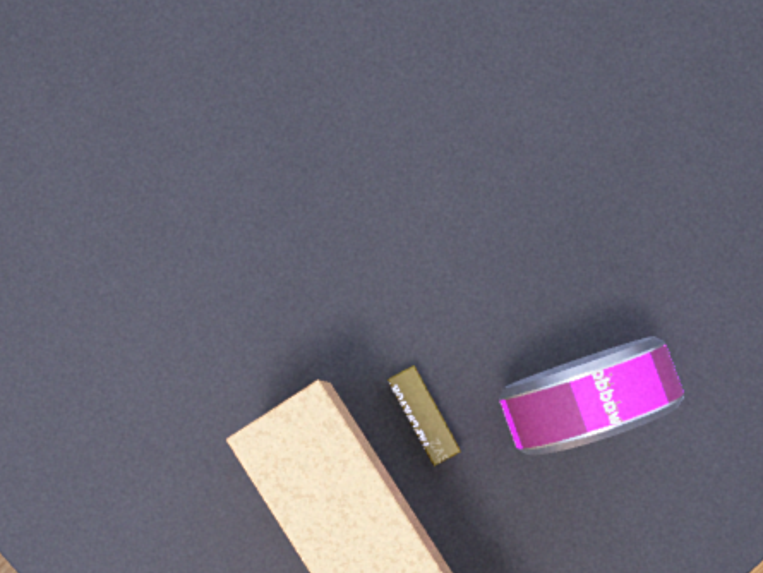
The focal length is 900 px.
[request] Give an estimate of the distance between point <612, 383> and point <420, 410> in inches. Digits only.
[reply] 4.3
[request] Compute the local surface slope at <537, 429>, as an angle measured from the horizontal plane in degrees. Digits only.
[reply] 54
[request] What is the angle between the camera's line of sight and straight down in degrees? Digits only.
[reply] 7
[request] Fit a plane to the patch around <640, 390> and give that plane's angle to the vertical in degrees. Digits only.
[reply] 71
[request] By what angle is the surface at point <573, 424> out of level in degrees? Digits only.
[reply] 28
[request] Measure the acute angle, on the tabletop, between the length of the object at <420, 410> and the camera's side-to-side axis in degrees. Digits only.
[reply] 61
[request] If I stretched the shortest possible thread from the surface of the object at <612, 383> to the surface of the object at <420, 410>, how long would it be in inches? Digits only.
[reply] 1.2
